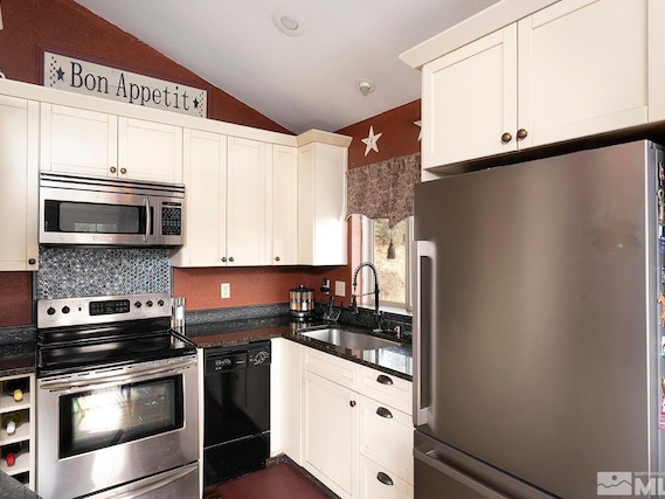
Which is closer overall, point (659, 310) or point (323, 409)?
point (659, 310)

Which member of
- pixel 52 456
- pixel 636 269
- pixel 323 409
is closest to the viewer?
pixel 636 269

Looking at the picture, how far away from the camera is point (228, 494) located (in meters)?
2.46

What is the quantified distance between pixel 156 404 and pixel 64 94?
1.81 m

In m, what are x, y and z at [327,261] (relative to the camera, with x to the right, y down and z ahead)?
(-0.04, 0.09, 3.11)

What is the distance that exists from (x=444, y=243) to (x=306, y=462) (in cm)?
183

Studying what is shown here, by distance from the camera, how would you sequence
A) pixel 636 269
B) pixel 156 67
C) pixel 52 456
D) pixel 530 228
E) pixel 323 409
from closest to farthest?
pixel 636 269 < pixel 530 228 < pixel 52 456 < pixel 323 409 < pixel 156 67

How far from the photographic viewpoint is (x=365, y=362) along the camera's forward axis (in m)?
2.11

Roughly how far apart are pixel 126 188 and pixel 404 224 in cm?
179

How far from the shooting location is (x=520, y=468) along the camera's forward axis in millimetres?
1293

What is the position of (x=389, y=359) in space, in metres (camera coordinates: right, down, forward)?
(0.29, 0.57, 2.15)

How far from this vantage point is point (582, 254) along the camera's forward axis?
1175 mm

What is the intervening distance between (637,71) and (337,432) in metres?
2.09

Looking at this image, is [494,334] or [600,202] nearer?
[600,202]

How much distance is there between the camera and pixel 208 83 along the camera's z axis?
311 centimetres

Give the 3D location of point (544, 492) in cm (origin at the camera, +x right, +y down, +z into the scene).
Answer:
(62, 72, 124)

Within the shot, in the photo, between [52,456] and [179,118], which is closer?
[52,456]

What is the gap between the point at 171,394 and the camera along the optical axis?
7.65 ft

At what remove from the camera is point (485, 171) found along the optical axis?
4.62 ft

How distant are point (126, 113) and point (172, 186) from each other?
1.64 ft

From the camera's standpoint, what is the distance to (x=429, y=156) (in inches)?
69.3

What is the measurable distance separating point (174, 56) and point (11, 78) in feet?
3.30

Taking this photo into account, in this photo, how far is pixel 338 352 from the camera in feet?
7.57
